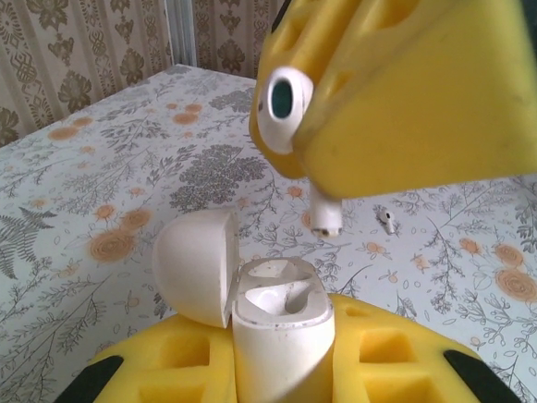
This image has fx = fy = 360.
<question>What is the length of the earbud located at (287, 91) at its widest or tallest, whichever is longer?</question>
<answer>1.5 cm</answer>
